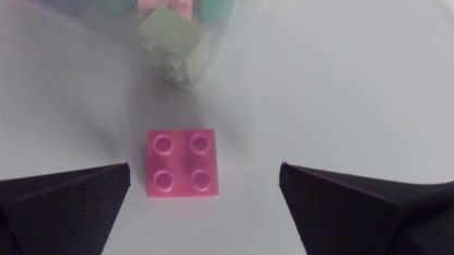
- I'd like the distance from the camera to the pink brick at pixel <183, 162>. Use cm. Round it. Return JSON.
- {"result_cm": 11}
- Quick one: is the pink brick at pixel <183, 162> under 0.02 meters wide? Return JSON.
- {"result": false}
